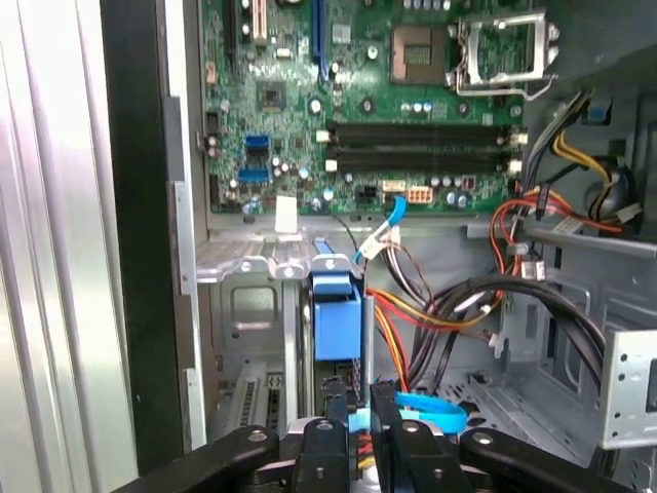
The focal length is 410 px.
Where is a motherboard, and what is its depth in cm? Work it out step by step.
Pixel: (336, 112)
Endpoints: (205, 107), (523, 107)
Span in the image = 523 - 205 = 318 px
Actual span ≈ 24.7 cm
Distance from the camera = focal length * actual span / span in the image = 410 * 24.7 / 318 = 31.8 cm
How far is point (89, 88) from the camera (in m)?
0.304
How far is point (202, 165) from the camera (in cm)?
29.9
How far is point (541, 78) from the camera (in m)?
0.295
